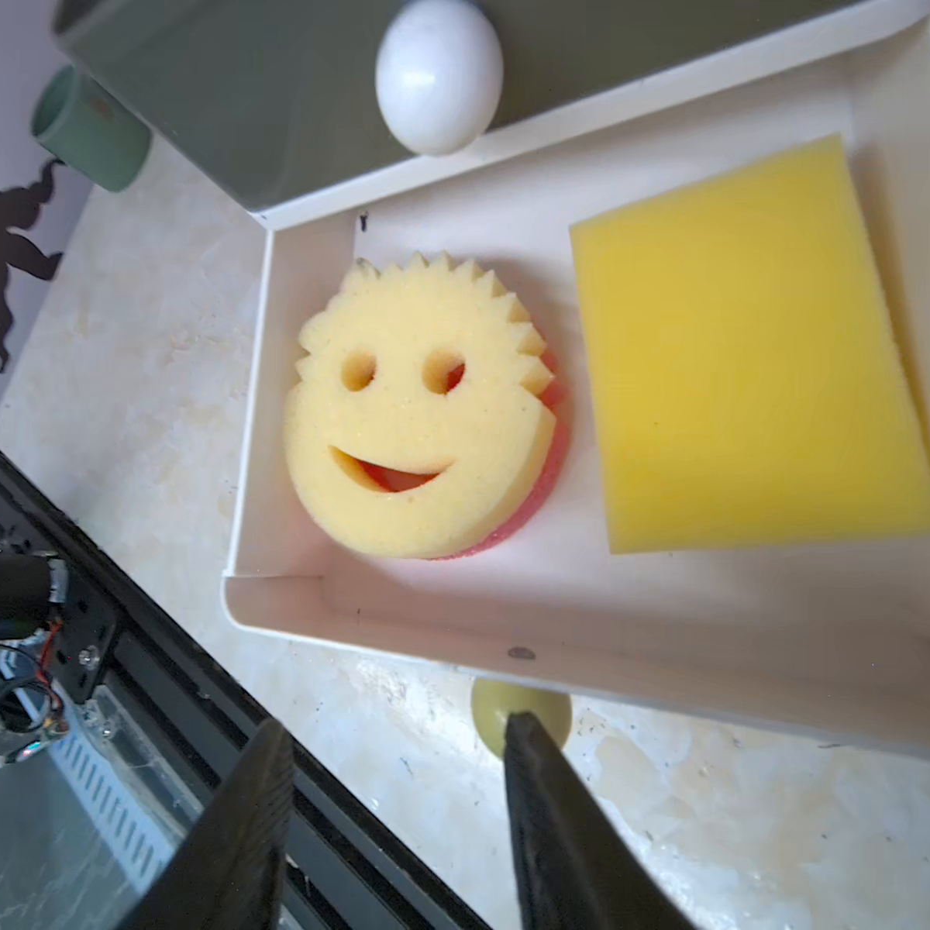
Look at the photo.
Suppose an object were set at the exact midpoint of the sponge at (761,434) and the smiley-faced scrubber. Would it show up right of the sponge in the image?
a: no
b: yes
a
Turn the picture a quarter turn clockwise: would the smiley-faced scrubber be above or below the sponge?
a: above
b: below
a
